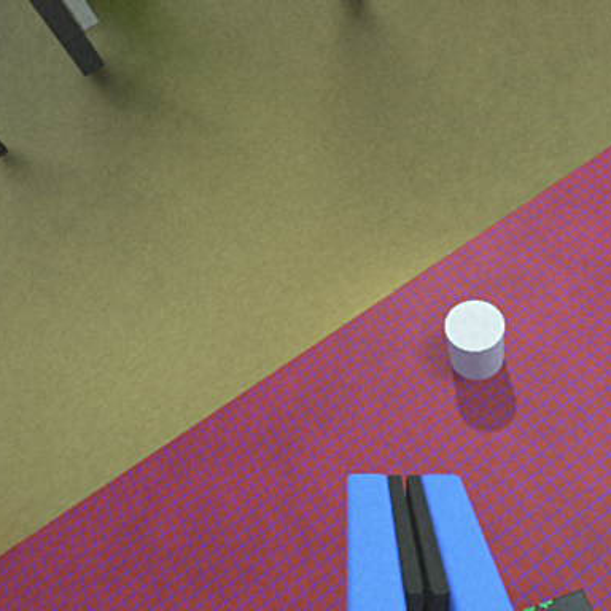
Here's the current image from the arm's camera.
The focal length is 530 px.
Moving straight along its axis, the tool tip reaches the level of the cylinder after 31.2 centimetres.
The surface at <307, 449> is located 37.1 centimetres from the end effector's fingertips.
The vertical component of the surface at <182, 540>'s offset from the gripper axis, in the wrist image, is 22.2 centimetres down.
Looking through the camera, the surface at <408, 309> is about 50.0 centimetres away.
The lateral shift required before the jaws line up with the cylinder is 8.9 centimetres to the right.
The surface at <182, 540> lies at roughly 43.9 centimetres from the camera.
